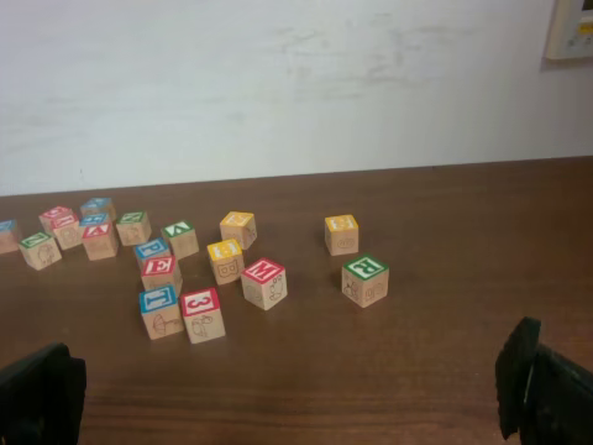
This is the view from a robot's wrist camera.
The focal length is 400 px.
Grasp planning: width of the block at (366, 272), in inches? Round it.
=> About 2 in
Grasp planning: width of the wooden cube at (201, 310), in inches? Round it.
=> About 1 in
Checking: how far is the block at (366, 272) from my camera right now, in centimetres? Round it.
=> About 35 cm
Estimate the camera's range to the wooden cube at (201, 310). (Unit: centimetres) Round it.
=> About 33 cm
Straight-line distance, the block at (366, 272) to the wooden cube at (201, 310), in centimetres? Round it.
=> About 14 cm
